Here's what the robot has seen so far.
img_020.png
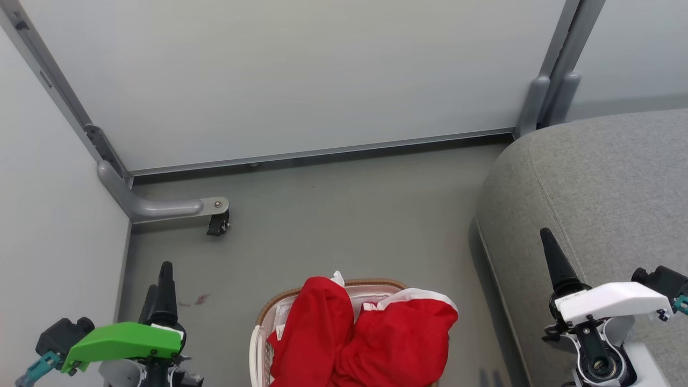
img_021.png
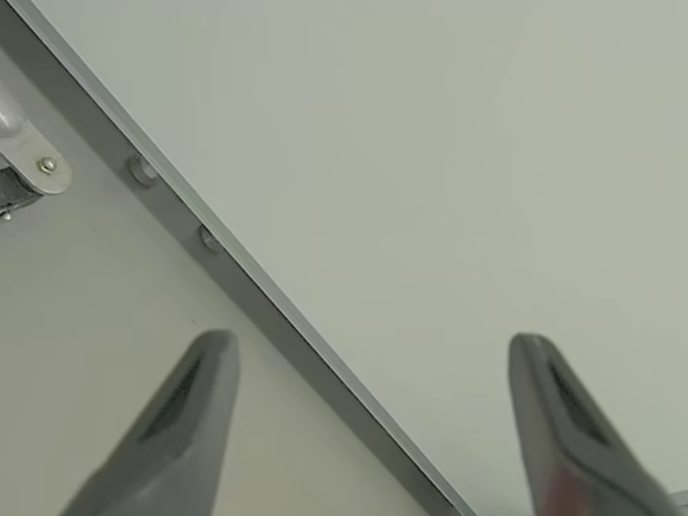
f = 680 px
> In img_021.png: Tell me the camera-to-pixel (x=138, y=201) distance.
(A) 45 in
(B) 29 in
B
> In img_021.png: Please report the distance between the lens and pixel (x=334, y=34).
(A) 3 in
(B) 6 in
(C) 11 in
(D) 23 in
D
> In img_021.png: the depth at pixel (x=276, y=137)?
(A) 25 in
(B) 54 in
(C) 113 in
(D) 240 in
A
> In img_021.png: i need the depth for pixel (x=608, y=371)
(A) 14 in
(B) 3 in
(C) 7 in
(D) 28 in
D
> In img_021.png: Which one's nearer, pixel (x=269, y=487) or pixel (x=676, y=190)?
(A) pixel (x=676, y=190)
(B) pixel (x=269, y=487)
A
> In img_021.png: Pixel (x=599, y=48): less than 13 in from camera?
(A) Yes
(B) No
B
